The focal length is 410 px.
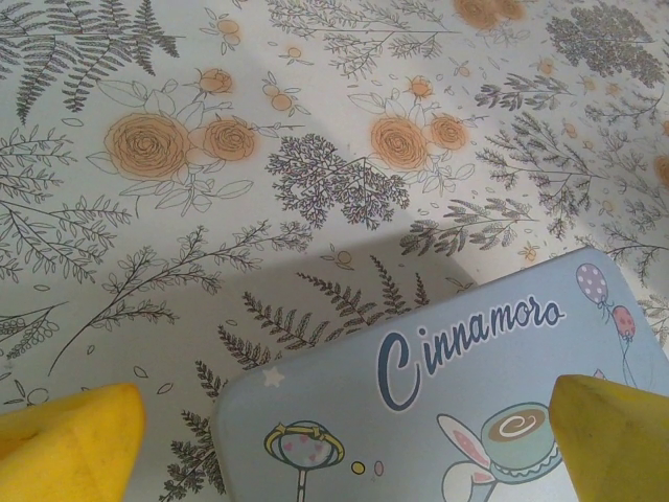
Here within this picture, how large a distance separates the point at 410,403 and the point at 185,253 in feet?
0.415

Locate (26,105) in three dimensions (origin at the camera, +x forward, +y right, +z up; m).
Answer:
(0.196, -0.151, 0.071)

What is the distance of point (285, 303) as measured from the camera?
0.201 meters

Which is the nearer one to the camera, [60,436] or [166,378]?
[60,436]

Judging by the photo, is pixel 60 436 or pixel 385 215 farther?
pixel 385 215

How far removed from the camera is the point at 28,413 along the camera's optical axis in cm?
7.7

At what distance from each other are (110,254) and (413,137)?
19.0 cm

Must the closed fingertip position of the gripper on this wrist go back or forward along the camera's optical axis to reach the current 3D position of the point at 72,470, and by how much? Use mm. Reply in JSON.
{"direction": "back", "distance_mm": 21}

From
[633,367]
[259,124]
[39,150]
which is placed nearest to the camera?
[633,367]

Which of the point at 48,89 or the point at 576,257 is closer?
the point at 576,257

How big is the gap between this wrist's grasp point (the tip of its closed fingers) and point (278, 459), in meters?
0.031

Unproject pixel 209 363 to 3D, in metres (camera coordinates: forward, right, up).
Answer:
(0.181, -0.057, -0.050)

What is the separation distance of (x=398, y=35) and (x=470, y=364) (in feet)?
0.840

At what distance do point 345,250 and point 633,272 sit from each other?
218 millimetres

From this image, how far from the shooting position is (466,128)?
28.6 cm

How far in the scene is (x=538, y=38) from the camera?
0.356 metres

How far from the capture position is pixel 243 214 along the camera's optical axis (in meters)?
0.211

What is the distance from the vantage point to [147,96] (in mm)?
217

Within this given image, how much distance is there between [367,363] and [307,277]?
0.091m

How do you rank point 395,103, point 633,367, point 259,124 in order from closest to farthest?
point 633,367, point 259,124, point 395,103

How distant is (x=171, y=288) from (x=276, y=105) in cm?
12.4

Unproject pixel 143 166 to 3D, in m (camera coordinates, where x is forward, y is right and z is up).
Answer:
(0.203, -0.097, 0.043)

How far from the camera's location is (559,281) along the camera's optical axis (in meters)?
0.160

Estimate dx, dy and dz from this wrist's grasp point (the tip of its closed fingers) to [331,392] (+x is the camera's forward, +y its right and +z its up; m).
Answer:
(0.024, -0.004, -0.007)

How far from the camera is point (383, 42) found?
29.1 centimetres

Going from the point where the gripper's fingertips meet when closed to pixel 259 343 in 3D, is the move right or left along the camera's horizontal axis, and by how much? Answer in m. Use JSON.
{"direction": "left", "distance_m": 0.038}

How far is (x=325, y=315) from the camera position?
0.205 metres
